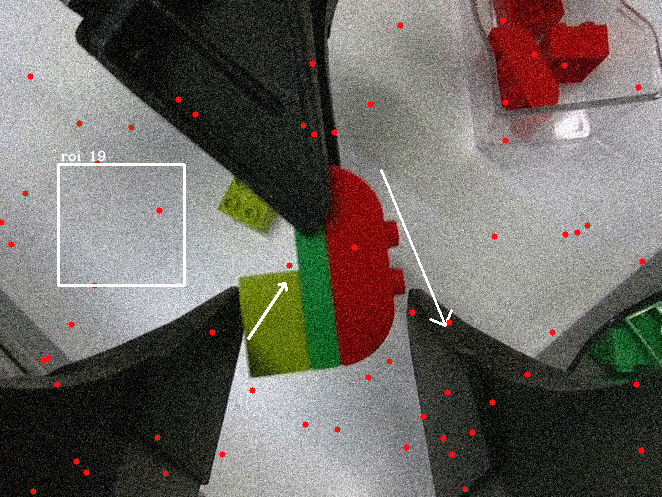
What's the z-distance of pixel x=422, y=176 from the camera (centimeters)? 27.0
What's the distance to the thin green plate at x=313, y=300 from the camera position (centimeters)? 12.6
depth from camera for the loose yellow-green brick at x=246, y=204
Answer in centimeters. 26.5
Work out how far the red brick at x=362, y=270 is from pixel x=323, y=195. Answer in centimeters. 2.6
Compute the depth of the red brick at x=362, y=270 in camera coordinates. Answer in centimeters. 12.6
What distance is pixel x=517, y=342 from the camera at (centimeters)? 25.2
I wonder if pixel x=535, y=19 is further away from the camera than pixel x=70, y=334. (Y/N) N
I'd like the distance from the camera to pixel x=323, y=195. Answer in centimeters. 12.2
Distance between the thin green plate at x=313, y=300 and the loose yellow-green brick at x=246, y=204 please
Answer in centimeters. 15.5
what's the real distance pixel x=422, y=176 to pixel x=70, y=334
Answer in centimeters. 27.8
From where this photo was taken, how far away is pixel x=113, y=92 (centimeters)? 30.9
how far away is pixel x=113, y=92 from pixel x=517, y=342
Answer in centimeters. 34.1
